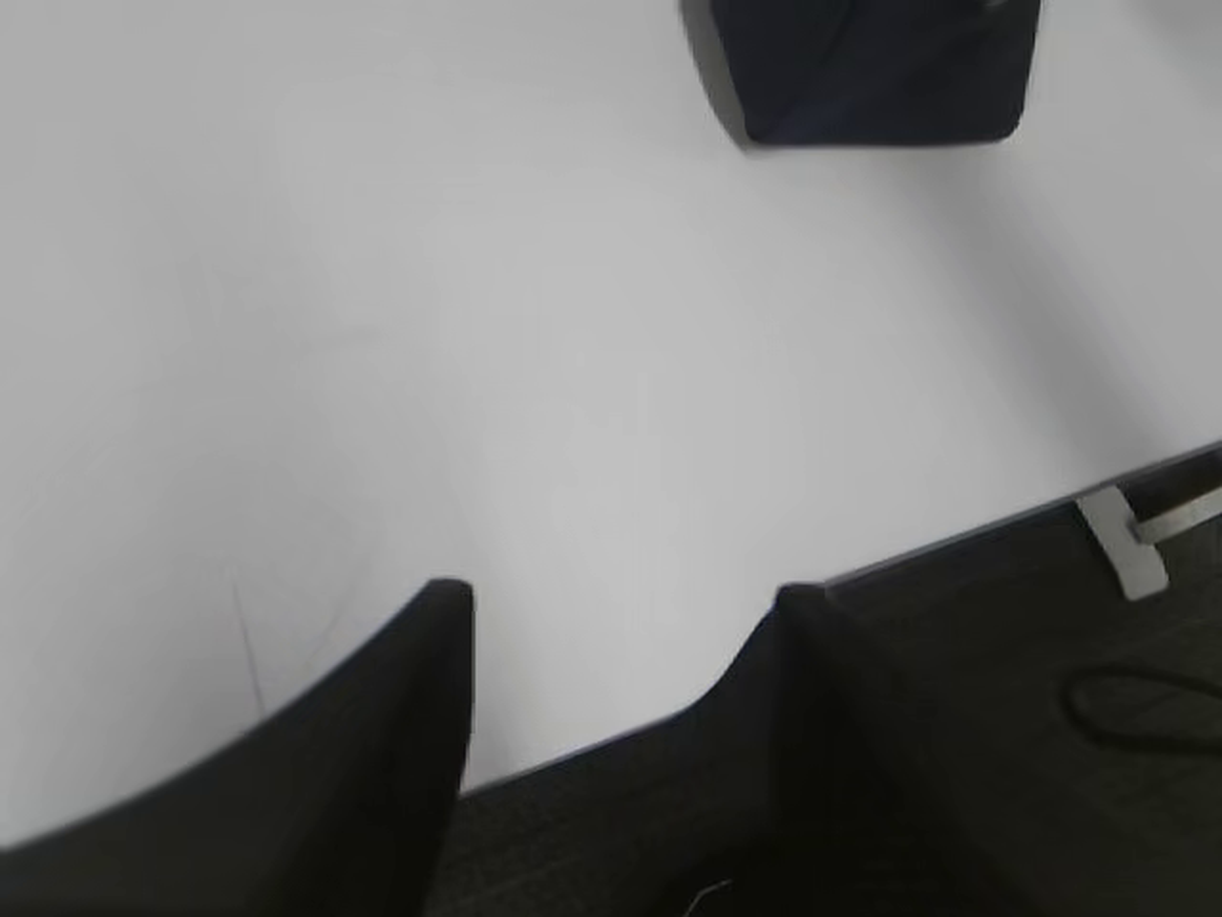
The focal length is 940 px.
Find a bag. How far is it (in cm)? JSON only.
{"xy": [825, 71], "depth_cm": 42.4}
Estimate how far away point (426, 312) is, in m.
0.417
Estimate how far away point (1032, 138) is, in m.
0.480
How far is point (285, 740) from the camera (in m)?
0.078
